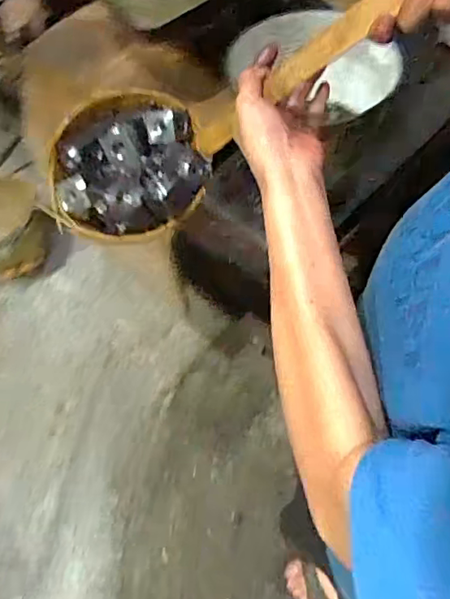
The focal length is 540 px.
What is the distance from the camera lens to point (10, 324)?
1.565 meters

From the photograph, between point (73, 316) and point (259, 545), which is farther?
point (73, 316)

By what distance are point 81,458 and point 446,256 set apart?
4.213ft

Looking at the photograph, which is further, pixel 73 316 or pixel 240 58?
pixel 73 316

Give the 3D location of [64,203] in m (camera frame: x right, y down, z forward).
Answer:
(-0.132, -0.086, 0.465)

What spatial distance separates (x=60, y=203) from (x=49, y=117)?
0.950 m

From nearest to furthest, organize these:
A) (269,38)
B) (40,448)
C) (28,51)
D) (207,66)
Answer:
(269,38)
(207,66)
(28,51)
(40,448)

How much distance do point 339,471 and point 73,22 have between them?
3.480 feet

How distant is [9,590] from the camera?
1.355 meters

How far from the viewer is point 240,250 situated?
2.904 feet

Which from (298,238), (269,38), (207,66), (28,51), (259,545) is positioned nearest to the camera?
(298,238)

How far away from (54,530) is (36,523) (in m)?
0.043

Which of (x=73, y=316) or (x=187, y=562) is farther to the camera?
(x=73, y=316)

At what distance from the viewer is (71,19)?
3.465 feet

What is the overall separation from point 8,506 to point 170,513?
35.5 cm

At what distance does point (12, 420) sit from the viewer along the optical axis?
147.7 centimetres

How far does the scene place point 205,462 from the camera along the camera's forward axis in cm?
140.1

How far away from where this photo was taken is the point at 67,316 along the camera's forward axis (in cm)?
162.3

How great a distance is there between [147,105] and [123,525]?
1084mm

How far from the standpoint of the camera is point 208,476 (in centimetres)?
138.5

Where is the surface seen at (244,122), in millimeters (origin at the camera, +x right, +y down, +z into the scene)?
(14, -136, 396)

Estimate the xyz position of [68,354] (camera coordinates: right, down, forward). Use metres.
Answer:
(-0.400, 0.107, 1.590)

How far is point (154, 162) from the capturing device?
472 millimetres
